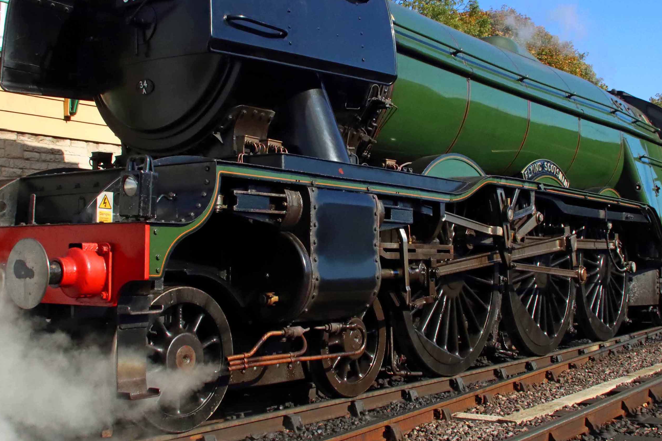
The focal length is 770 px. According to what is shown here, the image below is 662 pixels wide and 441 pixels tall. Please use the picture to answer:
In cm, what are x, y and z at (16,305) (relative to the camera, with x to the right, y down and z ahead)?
(-165, 45, 410)

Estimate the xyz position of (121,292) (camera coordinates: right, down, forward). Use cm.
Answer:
(-98, 34, 363)

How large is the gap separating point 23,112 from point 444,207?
5133 mm

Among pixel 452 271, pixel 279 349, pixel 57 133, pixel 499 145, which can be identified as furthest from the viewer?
pixel 57 133

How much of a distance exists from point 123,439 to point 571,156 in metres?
5.58

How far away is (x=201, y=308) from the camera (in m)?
4.30

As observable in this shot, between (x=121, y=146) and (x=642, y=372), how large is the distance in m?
4.69

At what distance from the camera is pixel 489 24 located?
72.9 ft

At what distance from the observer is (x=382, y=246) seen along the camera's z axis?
202 inches

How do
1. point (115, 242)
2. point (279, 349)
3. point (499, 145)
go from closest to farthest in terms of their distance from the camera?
1. point (115, 242)
2. point (279, 349)
3. point (499, 145)

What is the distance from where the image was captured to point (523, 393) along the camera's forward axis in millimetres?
5793

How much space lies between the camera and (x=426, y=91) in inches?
227

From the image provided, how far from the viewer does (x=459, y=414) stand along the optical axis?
16.4 feet

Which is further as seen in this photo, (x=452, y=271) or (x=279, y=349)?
(x=452, y=271)

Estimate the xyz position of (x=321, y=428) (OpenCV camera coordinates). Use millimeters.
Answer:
(-51, 1191, 4491)

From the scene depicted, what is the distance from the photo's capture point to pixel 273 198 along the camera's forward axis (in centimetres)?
422

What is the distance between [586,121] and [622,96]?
3.43 m

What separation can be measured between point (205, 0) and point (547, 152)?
434 centimetres

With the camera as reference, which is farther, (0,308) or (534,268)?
(534,268)

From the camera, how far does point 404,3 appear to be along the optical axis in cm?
1933

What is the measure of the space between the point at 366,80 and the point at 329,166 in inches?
29.5

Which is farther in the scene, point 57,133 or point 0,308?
point 57,133

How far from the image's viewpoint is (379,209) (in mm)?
4813
